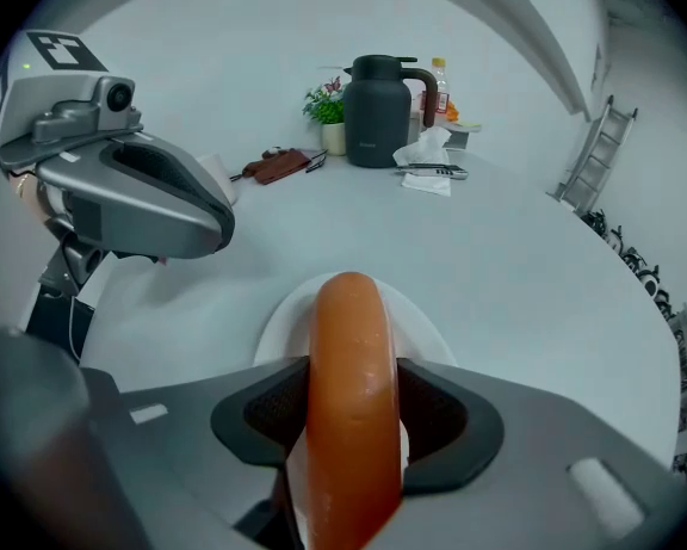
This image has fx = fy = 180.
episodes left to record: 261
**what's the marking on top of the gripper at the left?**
a black-and-white square fiducial-style marker

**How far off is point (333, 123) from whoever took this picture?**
About 35.5 centimetres

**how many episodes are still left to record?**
There are 261 episodes left to record.

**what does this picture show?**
A gripper holding a sausage-like item over a white plate on a white table, with another gripper to the left.

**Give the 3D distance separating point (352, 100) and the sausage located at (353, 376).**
About 40.5 centimetres

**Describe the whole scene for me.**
A gripper in the foreground is holding an orange-brown sausage-like item above a white plate on a white table. A second grey gripper with a camera on it is at the left. Along the back of the table are a dark jug, a small potted plant, a brown item and some tissue, with a ladder off to the right.

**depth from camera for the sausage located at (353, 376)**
About 8.2 centimetres

